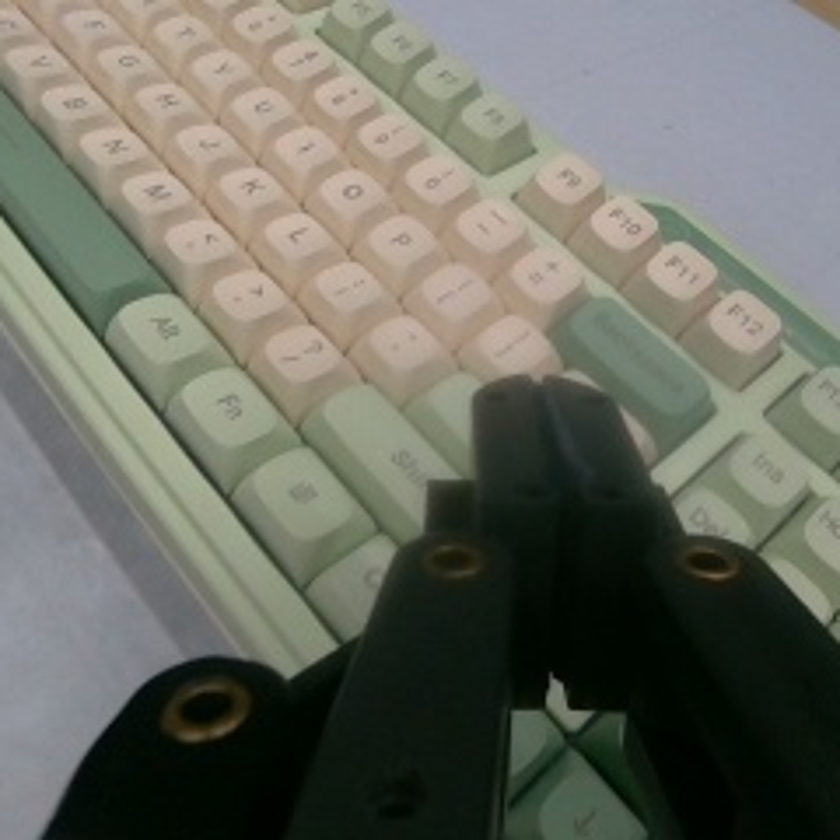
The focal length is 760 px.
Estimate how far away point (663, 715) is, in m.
0.070
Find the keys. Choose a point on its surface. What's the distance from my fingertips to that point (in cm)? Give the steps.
Where the fingertips would meet: at (534, 464), depth ≈ 11.2 cm
Keys: at (313, 264), depth ≈ 17.0 cm
Forward = object depth − fingertip depth = 17.0 − 11.2 = 5.8 cm
Right of the fingertips ≈ -4.5 cm
Down from the fingertips ≈ -4.1 cm
Straight-line distance = √(forward² + right² + down²) = √(5.8² + (-4.5)² + (-4.1)²) = 8.4 cm
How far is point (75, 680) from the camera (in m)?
0.140
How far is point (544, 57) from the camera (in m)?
0.297
